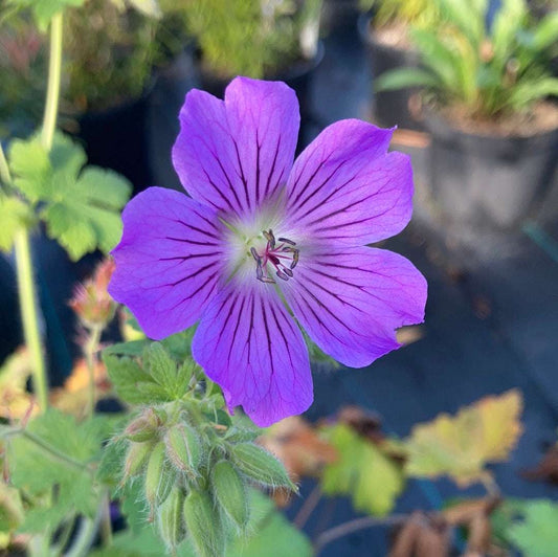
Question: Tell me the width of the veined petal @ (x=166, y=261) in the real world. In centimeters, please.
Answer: In reality, the veined petal @ (x=166, y=261) is 1.7 centimeters wide.

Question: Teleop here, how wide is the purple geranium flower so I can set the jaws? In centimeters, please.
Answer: The purple geranium flower has a width of 4.2 centimeters.

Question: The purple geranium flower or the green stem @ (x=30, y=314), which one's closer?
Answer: Weighing the green stem @ (x=30, y=314) against the purple geranium flower for camera distance, the nearer is the purple geranium flower.

